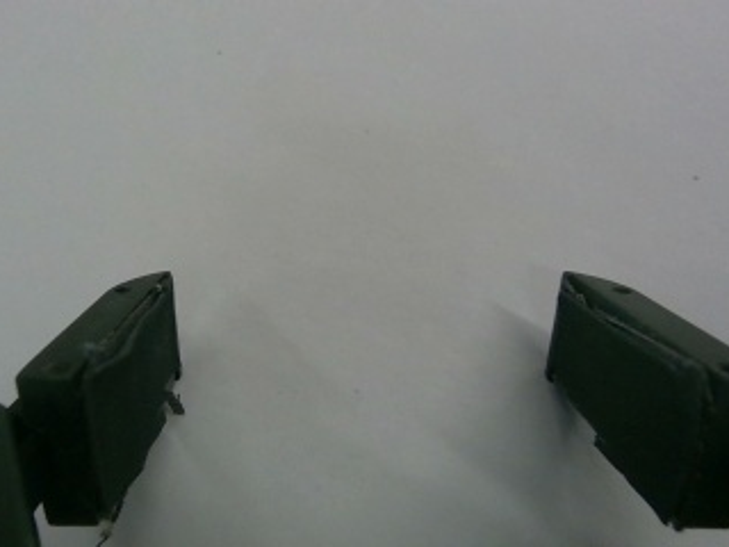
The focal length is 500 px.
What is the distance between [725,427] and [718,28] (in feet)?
0.53

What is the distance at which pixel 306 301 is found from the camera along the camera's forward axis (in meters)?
0.11

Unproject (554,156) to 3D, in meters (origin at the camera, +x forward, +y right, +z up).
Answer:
(0.139, 0.051, 0.032)

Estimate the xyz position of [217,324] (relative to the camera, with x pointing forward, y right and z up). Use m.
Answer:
(0.108, -0.033, -0.011)

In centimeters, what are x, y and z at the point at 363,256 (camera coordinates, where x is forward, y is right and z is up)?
(11.9, -0.1, 0.4)

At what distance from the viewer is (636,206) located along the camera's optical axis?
0.439ft

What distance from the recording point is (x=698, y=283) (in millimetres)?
124

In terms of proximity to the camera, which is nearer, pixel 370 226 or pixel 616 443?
pixel 616 443

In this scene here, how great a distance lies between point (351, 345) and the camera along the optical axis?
0.11m

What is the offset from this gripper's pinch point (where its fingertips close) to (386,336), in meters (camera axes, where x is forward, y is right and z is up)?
(-0.003, 0.005, -0.007)

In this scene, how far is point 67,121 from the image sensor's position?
132 millimetres

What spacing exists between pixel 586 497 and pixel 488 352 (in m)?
0.03

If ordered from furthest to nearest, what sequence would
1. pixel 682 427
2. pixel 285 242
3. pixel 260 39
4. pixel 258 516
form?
pixel 260 39, pixel 285 242, pixel 258 516, pixel 682 427

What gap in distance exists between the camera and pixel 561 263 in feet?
0.41

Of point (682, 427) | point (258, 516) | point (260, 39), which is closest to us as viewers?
point (682, 427)

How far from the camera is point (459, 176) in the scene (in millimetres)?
133

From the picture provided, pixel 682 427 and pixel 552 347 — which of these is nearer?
pixel 682 427

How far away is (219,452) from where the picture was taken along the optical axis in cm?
9.5

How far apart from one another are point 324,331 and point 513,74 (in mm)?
101

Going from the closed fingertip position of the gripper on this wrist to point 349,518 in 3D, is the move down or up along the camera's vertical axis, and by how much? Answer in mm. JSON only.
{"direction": "down", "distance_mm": 39}

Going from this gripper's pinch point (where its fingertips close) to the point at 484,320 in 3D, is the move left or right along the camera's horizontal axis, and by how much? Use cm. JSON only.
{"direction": "right", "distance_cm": 2.8}

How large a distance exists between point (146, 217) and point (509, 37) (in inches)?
4.93

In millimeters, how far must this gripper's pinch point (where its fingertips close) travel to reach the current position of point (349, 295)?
3

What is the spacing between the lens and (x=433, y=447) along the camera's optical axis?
100mm

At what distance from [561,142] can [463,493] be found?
0.10 meters

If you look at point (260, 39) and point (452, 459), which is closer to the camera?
point (452, 459)

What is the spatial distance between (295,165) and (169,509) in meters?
0.09
